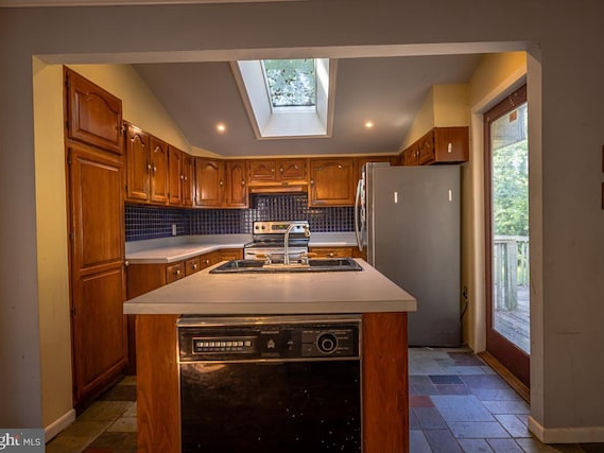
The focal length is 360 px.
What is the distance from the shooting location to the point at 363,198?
11.8 feet

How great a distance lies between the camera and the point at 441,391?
2.42 m

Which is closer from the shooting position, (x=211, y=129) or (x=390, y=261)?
(x=390, y=261)

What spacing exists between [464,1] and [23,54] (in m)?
2.27

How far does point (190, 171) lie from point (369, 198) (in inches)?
86.9

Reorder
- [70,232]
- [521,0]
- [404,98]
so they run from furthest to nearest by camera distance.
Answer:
[404,98] > [70,232] > [521,0]

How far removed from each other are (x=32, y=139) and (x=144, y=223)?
197 centimetres

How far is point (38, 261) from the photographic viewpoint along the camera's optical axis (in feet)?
6.29

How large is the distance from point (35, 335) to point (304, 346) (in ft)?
4.99

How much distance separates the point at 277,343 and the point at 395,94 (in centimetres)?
289

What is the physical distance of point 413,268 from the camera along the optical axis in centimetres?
330

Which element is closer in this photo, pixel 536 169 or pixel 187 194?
pixel 536 169

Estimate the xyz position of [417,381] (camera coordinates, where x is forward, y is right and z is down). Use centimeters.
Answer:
(259, 84, 112)

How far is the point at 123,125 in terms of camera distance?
2778 mm

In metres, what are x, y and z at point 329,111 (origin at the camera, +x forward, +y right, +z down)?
(3.77, 0.29, -1.20)

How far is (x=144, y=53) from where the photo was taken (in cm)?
190

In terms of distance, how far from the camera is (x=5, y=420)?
191 centimetres

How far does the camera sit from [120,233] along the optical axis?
263cm

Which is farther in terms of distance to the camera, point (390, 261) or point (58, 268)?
point (390, 261)

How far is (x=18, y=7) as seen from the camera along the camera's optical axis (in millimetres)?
1903

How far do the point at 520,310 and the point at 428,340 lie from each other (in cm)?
88

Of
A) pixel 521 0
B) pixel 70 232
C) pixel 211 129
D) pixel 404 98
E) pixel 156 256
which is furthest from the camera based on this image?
pixel 211 129

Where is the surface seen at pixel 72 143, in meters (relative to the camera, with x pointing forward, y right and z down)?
(2.15, -1.34, -0.48)
